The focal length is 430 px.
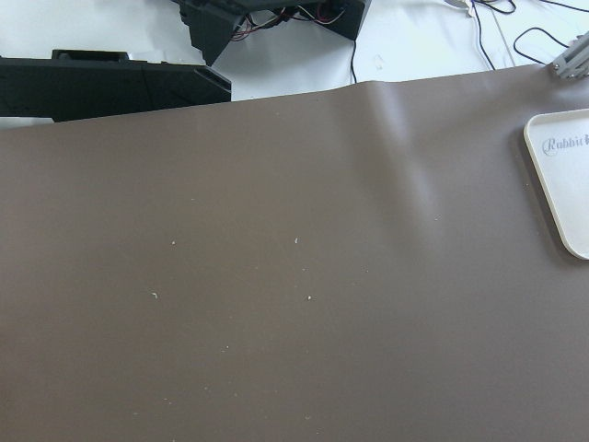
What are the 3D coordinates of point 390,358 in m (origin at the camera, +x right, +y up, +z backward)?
(0.114, -0.161, -0.510)

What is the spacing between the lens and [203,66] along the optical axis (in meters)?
0.53

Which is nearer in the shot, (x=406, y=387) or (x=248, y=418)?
(x=248, y=418)

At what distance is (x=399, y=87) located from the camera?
0.62 metres

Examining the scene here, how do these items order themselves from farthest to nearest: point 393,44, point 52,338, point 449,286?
point 393,44
point 449,286
point 52,338

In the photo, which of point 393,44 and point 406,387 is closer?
point 406,387

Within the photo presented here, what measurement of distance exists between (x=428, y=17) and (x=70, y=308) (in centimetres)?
76.6

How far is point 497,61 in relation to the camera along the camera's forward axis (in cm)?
79.9

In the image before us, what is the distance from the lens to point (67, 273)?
47.9cm

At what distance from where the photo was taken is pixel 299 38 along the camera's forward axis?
0.74 m

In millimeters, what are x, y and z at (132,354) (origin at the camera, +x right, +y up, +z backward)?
(-177, -142, -466)

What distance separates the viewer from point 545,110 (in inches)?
25.65

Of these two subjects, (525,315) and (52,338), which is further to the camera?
(525,315)

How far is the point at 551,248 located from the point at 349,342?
31.8 centimetres

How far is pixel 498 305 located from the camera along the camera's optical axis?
0.55 metres

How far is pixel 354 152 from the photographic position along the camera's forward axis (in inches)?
22.85

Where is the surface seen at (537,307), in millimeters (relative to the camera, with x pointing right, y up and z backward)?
(317, -109, -559)

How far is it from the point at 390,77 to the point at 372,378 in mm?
508

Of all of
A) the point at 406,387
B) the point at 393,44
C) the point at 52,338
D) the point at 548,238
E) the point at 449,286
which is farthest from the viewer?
the point at 393,44

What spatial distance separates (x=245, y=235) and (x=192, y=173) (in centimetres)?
10.2

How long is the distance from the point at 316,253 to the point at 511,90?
1.333 feet

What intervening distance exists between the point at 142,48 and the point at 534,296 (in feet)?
2.25

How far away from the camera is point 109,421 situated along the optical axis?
0.44m
